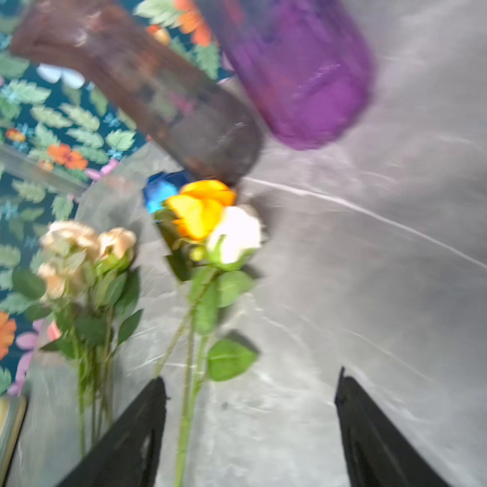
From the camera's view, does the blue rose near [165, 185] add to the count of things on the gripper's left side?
yes
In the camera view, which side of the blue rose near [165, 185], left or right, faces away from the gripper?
left
